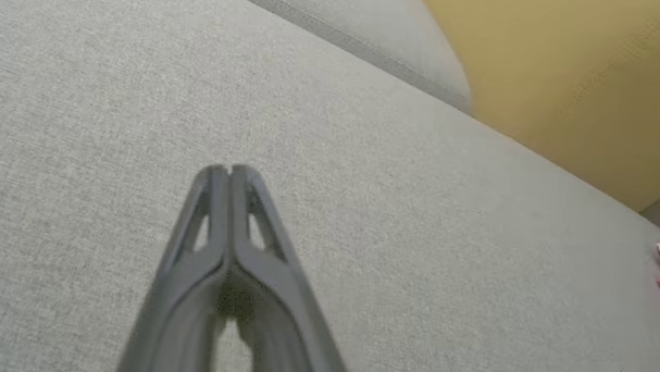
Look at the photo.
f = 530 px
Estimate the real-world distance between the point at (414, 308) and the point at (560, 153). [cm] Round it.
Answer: 62 cm
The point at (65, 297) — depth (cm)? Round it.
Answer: 19 cm
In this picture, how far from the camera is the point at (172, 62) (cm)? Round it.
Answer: 32 cm
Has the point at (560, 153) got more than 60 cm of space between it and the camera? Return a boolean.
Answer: true
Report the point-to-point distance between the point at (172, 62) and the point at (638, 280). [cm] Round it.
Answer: 45 cm
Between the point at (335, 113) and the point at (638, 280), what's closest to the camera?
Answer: the point at (335, 113)
